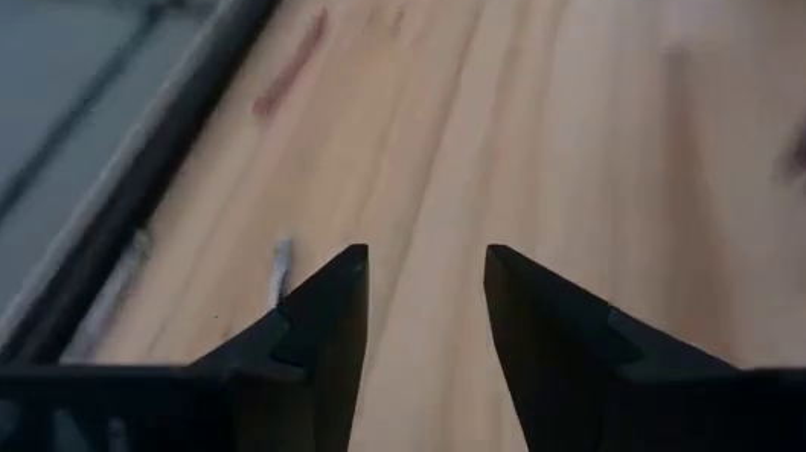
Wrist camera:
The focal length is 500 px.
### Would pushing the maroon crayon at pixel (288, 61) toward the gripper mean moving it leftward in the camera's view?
no

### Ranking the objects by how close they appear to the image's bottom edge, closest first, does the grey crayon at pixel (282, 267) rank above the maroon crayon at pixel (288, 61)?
yes

